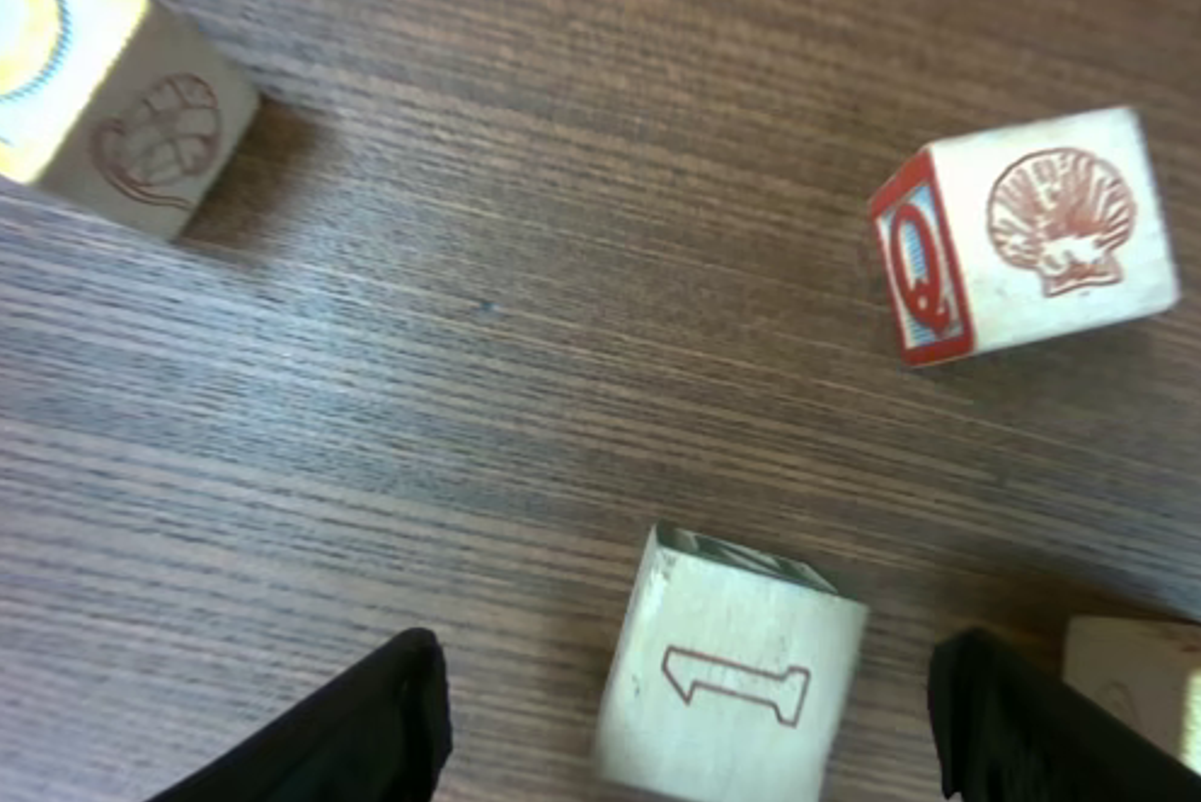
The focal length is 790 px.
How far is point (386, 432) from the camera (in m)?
0.131
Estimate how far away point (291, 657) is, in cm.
12.8
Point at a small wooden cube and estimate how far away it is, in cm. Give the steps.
Position in the image: (742, 633)
Edge pixels: (617, 646), (841, 709)
Size in the image = √((841 − 617)² + (709 − 646)²) = 233 px
Physical size ≈ 3.1 cm
Distance = focal length × physical size / size in the image = 790 × 3.1 / 233 = 10.5 cm
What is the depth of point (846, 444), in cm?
13.5
